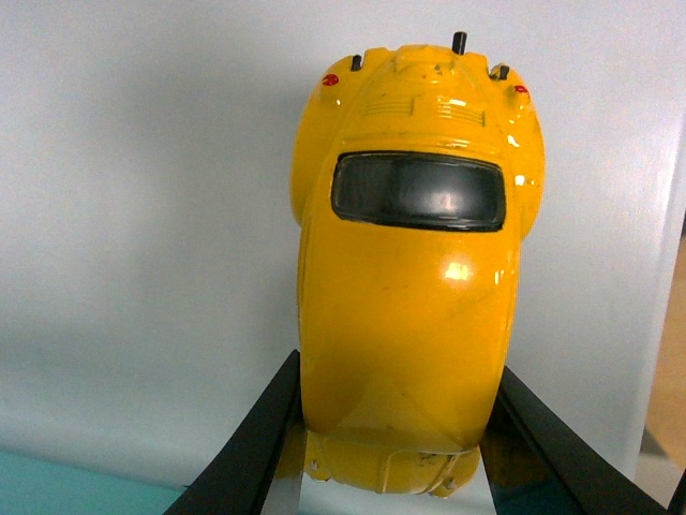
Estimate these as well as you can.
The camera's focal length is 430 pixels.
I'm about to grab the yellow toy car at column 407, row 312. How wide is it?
38 millimetres

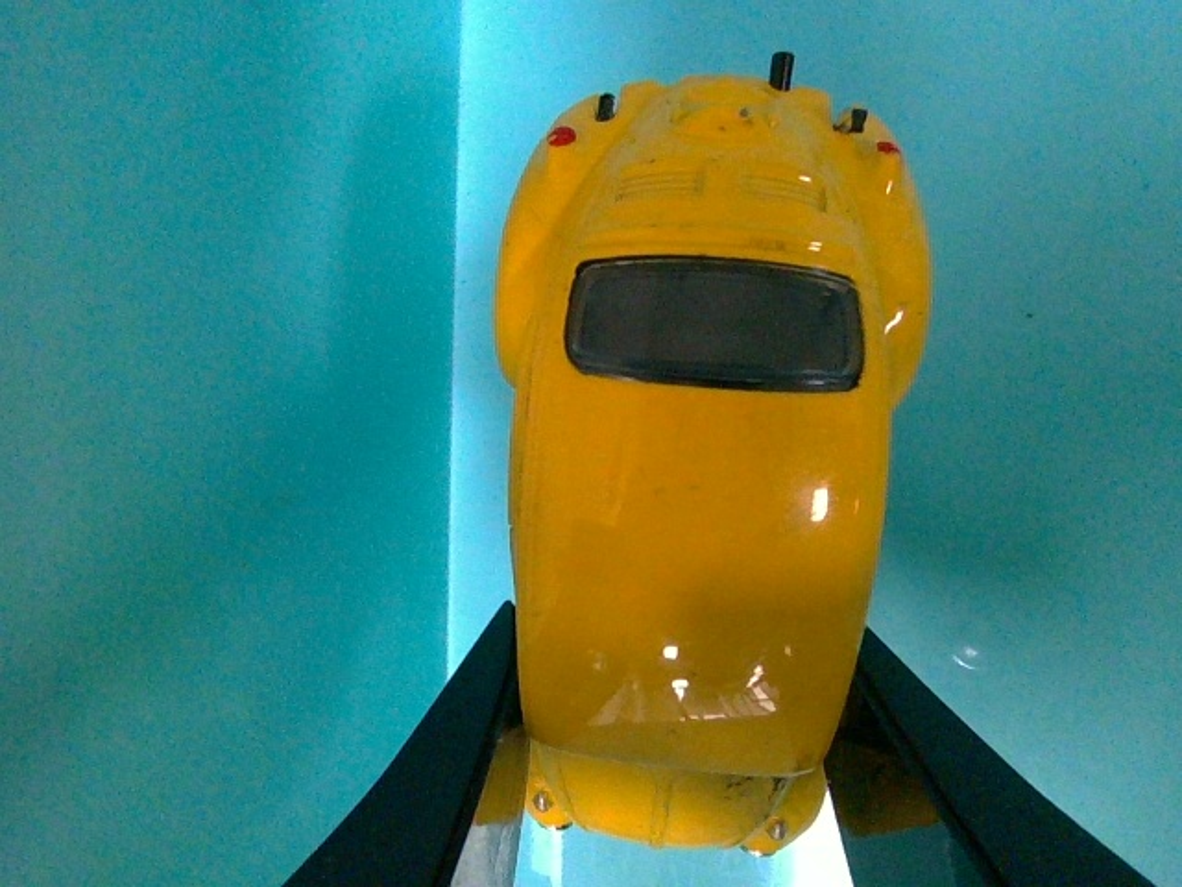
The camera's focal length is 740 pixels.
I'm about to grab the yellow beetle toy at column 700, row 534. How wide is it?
36 millimetres

